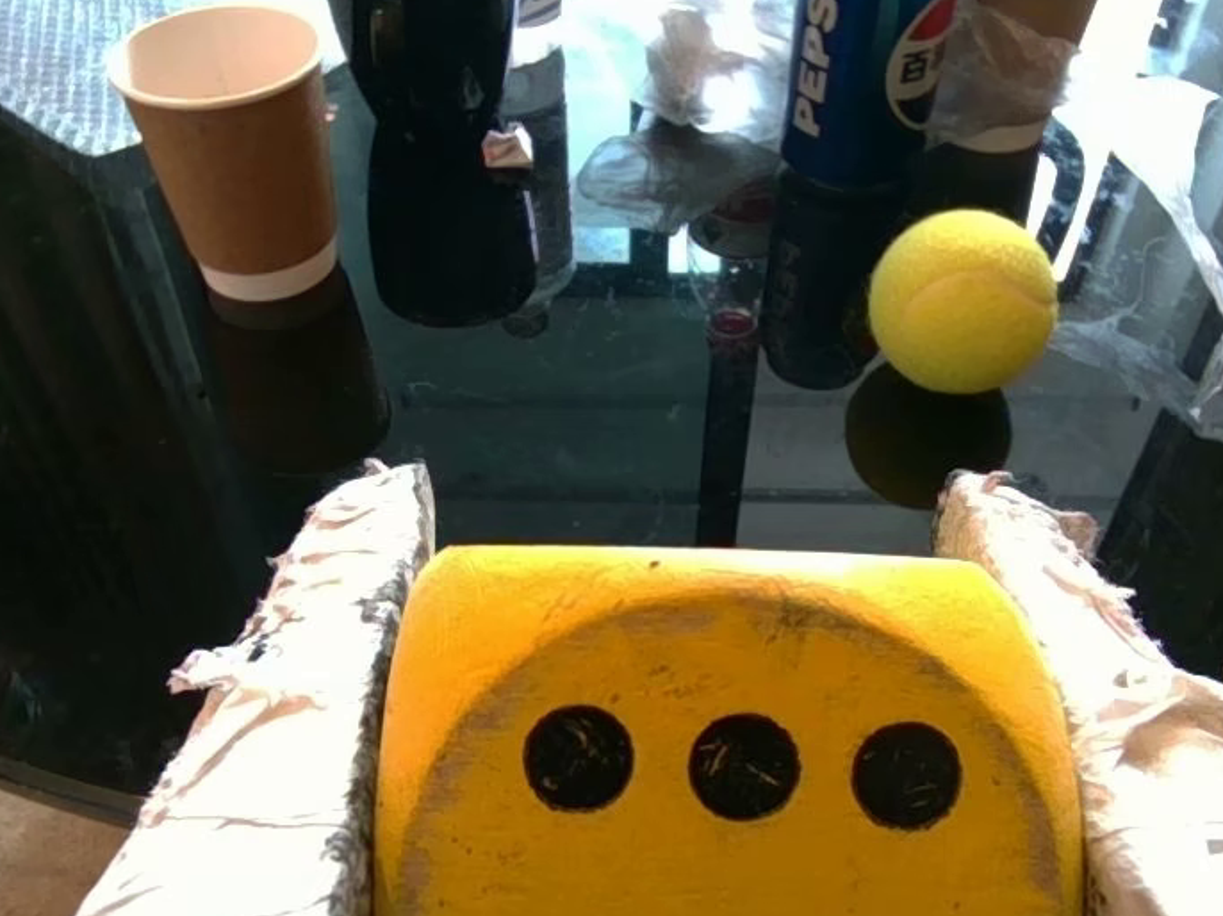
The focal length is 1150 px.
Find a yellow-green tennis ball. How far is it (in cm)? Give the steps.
Location: (963, 280)
Edge pixels: (869, 302), (1056, 302)
Apparent size = 1056 - 869 = 187 px
Physical size ≈ 6.4 cm
Distance from the camera = focal length · physical size / apparent size = 1150 · 6.4 / 187 = 39.4 cm
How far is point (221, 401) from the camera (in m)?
0.440
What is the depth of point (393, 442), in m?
0.425
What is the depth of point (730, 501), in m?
0.403
